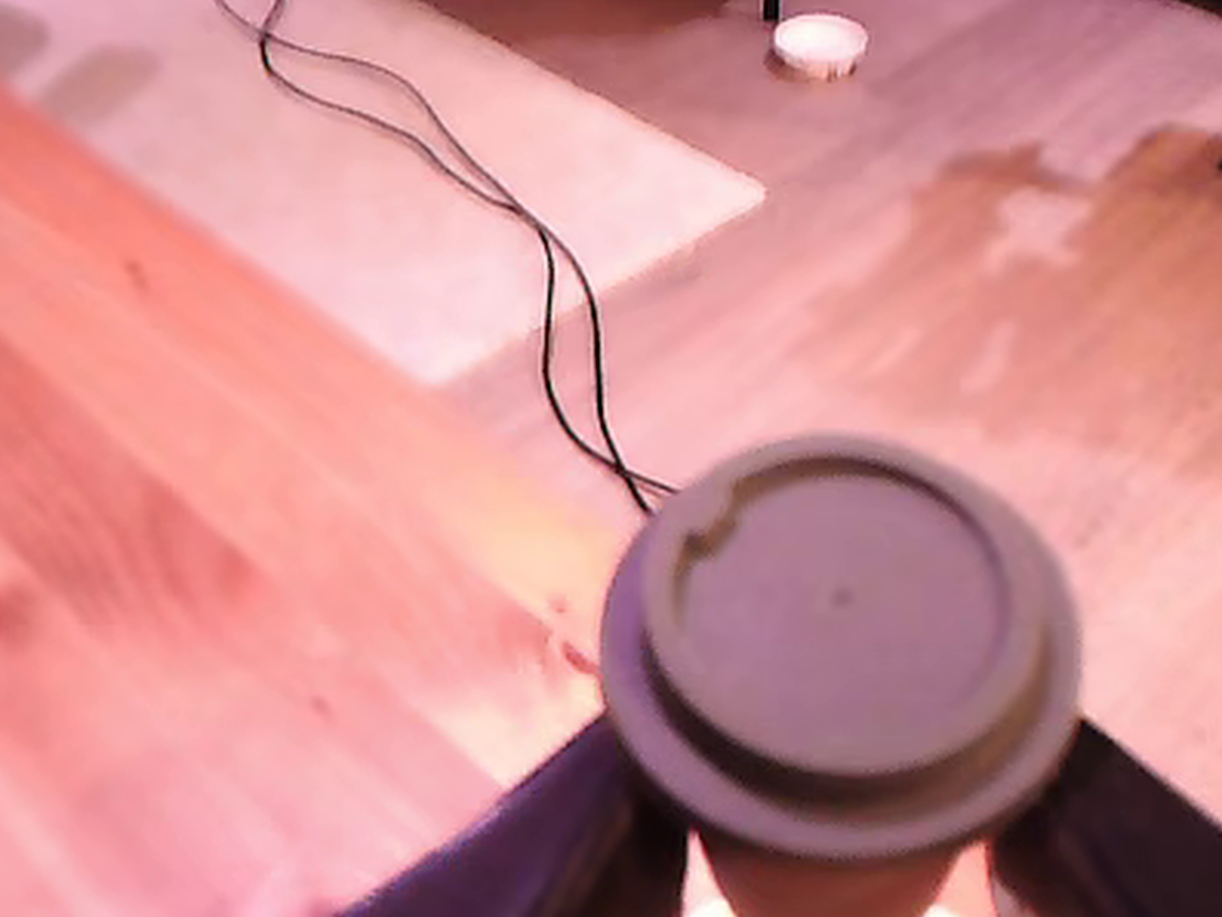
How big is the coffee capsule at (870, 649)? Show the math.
True size ≈ 3.5 cm
Edges: (601, 649), (1081, 649)
Size in the image = 1081 - 601 = 480 px
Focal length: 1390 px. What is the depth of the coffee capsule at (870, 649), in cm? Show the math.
Depth = focal length × true size / size in the image = 1390 × 3.5 / 480 = 10.1 cm
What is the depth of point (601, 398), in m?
1.534
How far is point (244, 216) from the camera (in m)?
1.753
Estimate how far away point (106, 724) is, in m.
0.380
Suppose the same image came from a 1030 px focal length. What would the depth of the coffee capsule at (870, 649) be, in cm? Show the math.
Depth = focal length × true size / size in the image = 1030 × 3.5 / 480 = 7.5 cm
